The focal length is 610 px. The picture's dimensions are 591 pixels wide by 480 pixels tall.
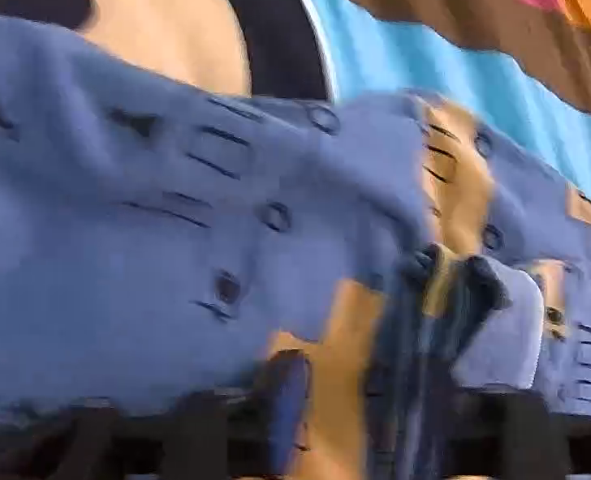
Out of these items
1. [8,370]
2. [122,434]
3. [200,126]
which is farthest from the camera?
[200,126]

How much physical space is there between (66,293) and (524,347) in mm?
128

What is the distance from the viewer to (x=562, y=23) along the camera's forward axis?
0.32 meters

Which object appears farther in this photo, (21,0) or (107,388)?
(21,0)

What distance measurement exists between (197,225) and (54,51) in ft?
0.19

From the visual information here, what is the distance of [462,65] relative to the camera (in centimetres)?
26.2

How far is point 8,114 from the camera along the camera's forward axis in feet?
0.43

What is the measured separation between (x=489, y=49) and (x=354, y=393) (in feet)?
0.62

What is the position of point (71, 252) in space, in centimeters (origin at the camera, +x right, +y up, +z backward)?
(-5.4, -0.3, -13.9)

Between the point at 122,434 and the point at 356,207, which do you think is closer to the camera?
the point at 122,434

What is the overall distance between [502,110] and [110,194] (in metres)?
0.19

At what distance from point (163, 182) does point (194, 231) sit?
0.050 feet

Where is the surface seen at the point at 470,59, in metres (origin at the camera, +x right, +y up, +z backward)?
(0.081, 0.085, -0.265)

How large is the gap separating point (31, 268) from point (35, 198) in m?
0.02

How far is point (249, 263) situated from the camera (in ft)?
0.54

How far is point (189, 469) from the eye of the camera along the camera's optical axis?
0.08 metres

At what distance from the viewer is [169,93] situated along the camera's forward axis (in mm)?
147

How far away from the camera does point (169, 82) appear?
0.488 ft

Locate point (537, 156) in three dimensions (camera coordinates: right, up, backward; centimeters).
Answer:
(10.4, 3.6, -24.4)

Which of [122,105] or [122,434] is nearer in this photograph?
[122,434]

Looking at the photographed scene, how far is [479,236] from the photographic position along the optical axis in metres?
0.22

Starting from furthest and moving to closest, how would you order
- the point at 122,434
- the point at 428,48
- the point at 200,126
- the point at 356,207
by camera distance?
1. the point at 428,48
2. the point at 356,207
3. the point at 200,126
4. the point at 122,434

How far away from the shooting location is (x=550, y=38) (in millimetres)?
312
